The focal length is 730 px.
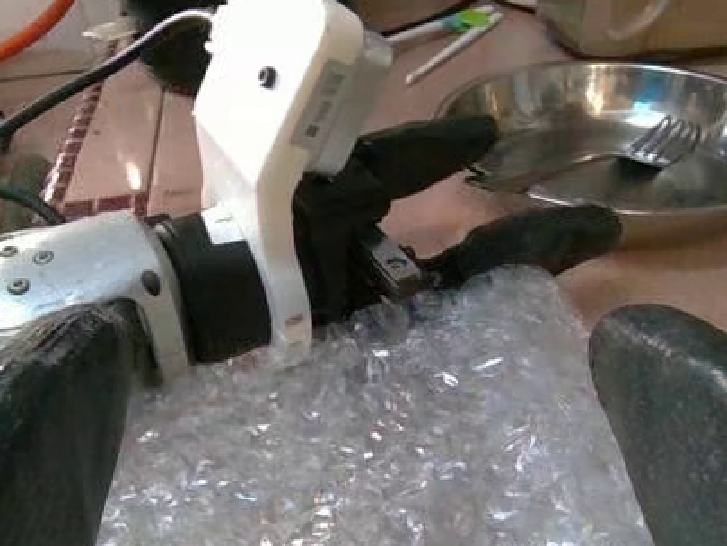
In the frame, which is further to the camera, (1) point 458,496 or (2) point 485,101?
(2) point 485,101

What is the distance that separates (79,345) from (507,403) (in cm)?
12.1

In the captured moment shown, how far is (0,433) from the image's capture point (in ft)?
0.208

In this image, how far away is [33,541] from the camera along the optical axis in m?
0.064

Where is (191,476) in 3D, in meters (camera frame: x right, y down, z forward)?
(-0.042, 0.049, 0.168)

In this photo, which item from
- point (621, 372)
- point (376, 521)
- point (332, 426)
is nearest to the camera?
point (621, 372)

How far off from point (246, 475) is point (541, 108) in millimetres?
291

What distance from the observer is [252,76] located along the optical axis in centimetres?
19.4

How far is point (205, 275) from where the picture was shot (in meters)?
0.205

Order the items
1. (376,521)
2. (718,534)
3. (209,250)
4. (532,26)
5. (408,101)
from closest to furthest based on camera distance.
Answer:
(718,534)
(376,521)
(209,250)
(408,101)
(532,26)

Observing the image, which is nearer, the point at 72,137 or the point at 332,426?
the point at 332,426

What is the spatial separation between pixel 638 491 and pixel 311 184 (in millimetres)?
140

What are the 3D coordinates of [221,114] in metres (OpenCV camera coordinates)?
(-0.041, -0.046, 0.206)

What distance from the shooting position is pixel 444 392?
18.7cm

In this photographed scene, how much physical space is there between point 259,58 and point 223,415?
0.096 m

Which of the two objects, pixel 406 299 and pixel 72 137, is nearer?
pixel 406 299

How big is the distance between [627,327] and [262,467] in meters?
0.104

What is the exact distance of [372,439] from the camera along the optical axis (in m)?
0.174

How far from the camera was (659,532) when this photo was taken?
0.083 meters

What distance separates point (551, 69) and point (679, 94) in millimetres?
66

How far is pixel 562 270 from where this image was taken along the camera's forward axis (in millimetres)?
262

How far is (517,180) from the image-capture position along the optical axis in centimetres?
35.0

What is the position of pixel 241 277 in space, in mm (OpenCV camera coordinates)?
(-36, 1, 207)
